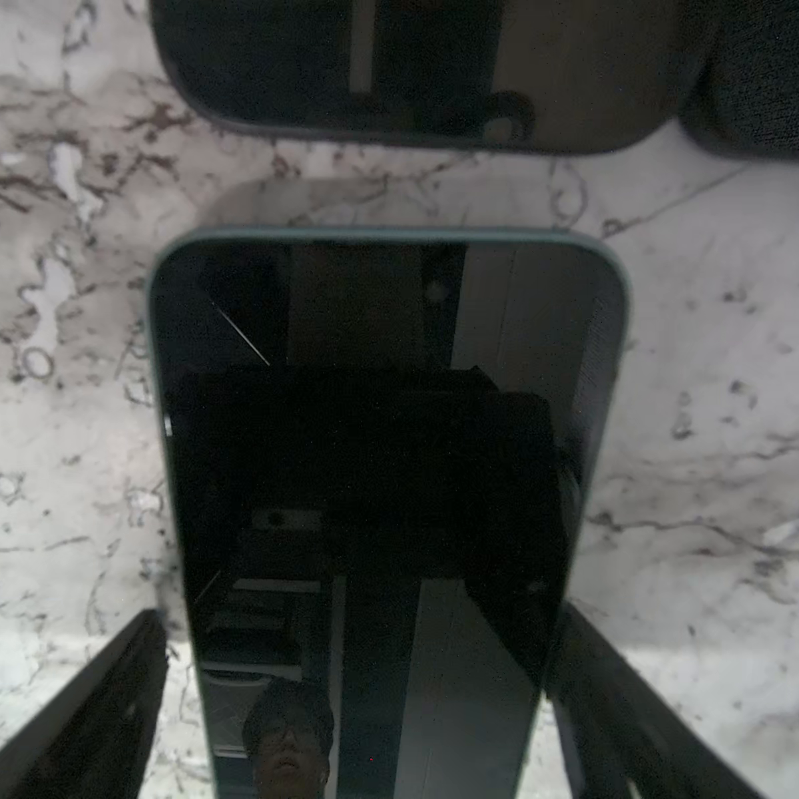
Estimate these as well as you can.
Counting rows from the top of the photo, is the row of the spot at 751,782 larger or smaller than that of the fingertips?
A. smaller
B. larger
B
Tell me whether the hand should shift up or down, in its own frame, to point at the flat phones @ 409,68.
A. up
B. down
A
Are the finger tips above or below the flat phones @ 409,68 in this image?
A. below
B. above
A
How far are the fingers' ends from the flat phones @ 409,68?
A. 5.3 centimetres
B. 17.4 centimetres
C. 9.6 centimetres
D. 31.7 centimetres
C
